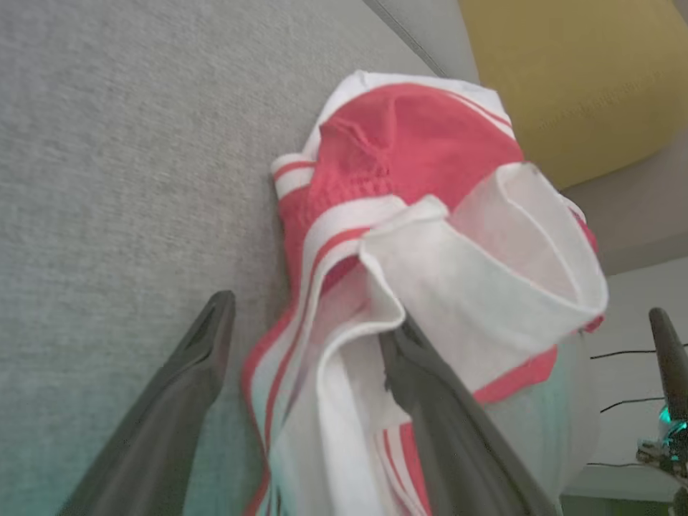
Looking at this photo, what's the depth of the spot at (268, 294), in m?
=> About 0.122 metres
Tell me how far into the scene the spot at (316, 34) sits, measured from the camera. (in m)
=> About 0.210 metres
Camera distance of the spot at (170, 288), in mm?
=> About 95 millimetres
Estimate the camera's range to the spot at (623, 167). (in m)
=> About 0.874 metres
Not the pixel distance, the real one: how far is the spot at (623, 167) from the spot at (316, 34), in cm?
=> About 94.0 centimetres
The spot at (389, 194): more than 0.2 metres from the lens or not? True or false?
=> False
